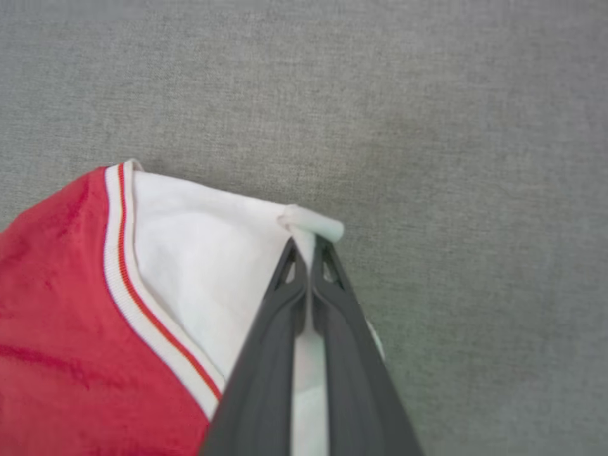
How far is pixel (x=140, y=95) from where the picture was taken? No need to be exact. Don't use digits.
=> one hundred fifty-six millimetres
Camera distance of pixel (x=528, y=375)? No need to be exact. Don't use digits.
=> one hundred thirty-six millimetres
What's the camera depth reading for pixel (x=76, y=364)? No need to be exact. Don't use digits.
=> one hundred thirty-four millimetres
